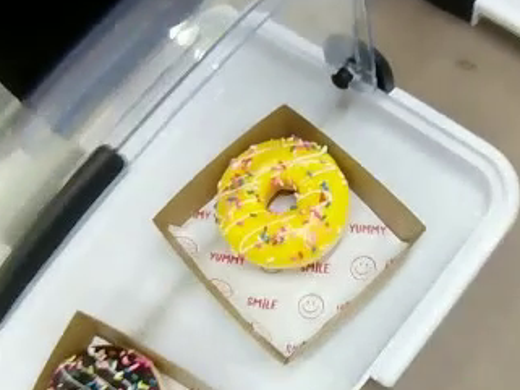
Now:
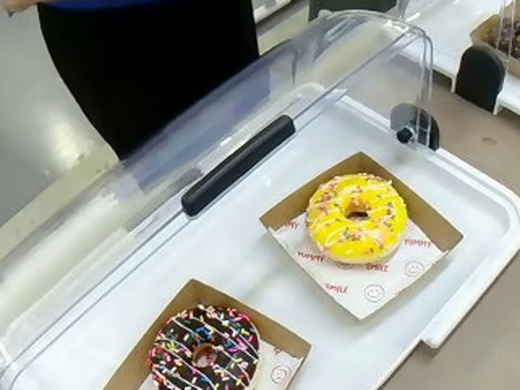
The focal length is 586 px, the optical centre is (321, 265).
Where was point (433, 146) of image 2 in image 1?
[384, 87]
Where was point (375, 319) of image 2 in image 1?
[311, 347]
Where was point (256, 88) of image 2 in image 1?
[82, 86]
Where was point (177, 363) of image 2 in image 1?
out of view
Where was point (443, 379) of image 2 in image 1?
out of view
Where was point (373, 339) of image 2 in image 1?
[312, 368]
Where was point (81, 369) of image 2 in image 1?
out of view
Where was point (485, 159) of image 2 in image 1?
[460, 93]
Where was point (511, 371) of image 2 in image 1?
out of view
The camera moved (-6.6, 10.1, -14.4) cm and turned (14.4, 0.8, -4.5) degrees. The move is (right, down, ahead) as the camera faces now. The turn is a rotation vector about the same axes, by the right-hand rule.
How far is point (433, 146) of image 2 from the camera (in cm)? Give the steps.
Same point in image 1: (384, 87)
Lens distortion: too large to triangulate
Estimated depth: about 57.0 cm
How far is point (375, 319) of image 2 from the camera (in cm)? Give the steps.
Same point in image 1: (311, 347)
Lens distortion: small
With the camera's turn undone = (311, 347) rotated by (-14.4, -0.8, 4.5) degrees = (289, 505)
Parallax in y = 505 - 319 = 186 px
Pixels from centre = 505 - 265 = 240 px
Depth = (focal length * move down - pixels from centre * move ahead) / parallax = (586 * 10.1 - 240 * (-14.4)) / 186 = (5918.6 - (-3456)) / 186 = 9374.6 / 186 = 50.4 cm
